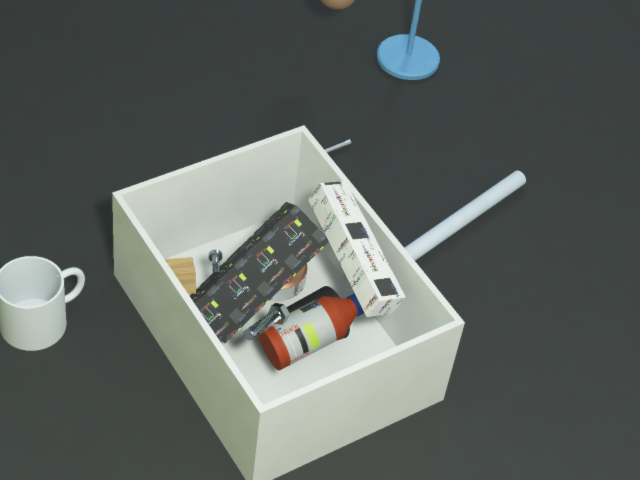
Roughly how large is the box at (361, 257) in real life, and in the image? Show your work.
True size ≈ 19.8 cm
Edges: (324, 183), (389, 313)
Apparent size = √((389 − 324)² + (313 − 183)²) = 145 px
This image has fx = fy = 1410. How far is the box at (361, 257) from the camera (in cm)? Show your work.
Distance from the camera = focal length × true size ÷ apparent size = 1410 × 19.8 ÷ 145 = 192.5 cm
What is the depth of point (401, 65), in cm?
235.0
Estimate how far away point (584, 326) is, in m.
2.03
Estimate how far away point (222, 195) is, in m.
2.00
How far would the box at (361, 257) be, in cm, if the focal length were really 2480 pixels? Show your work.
Distance from the camera = focal length × true size ÷ apparent size = 2480 × 19.8 ÷ 145 = 338.6 cm
